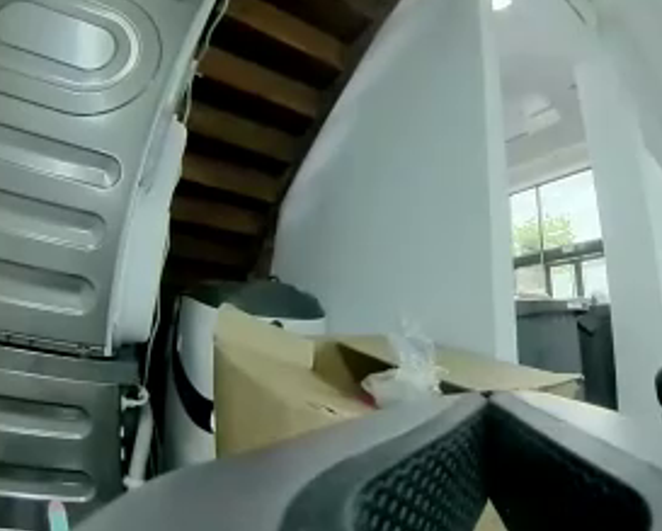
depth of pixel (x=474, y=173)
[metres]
1.022
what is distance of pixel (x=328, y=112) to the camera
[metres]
1.826
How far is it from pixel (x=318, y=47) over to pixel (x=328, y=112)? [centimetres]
34.2
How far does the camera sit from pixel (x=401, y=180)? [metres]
1.367
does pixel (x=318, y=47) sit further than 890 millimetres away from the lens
yes
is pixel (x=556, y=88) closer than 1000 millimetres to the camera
no
